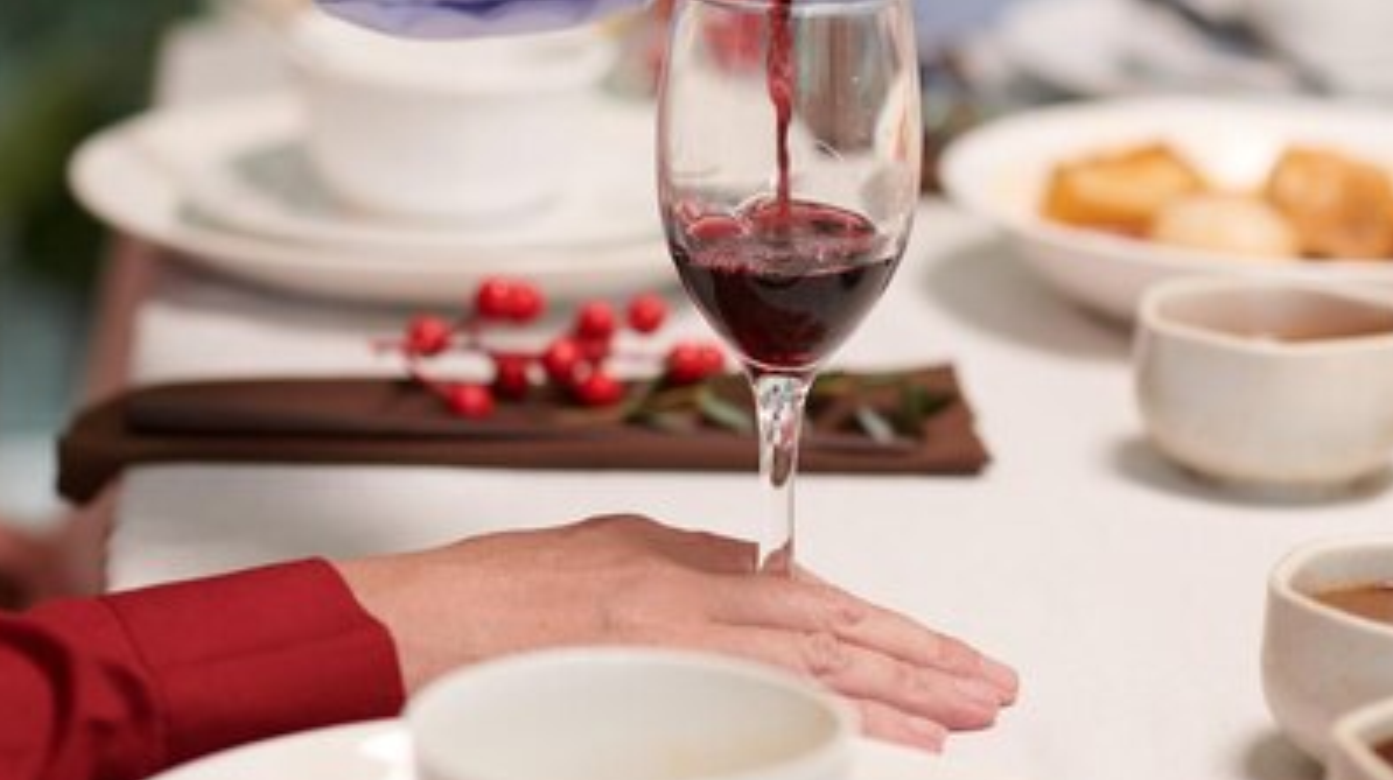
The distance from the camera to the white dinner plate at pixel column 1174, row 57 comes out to 1.89 m.
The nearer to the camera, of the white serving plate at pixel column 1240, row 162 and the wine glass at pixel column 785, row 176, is the wine glass.
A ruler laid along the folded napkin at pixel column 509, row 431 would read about 0.27 m.
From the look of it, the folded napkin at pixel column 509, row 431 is 1.42 m from the camera.
